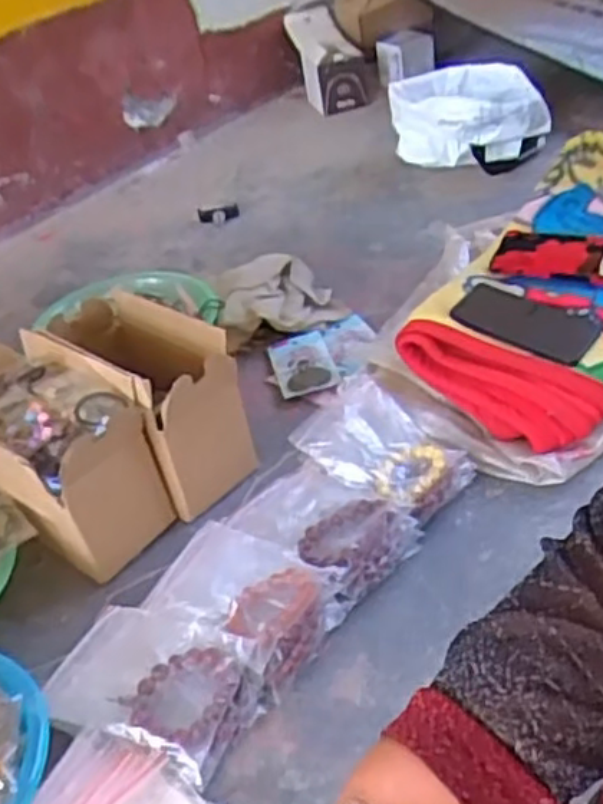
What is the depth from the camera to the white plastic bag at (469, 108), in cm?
157.6
